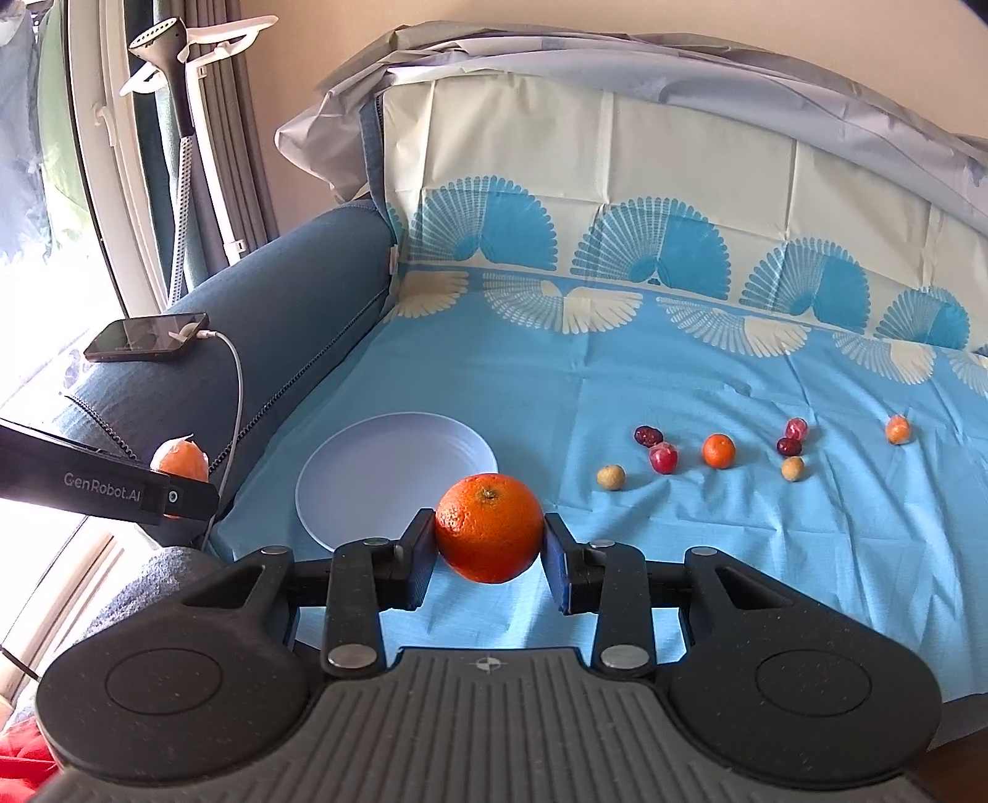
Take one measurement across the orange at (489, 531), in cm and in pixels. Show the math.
Real size ≈ 3.3 cm
Endpoints: (489, 474), (489, 582)
Size in the image = 582 - 474 = 108 px
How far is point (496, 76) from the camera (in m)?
0.631
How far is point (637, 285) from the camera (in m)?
0.747
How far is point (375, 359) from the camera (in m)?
0.639
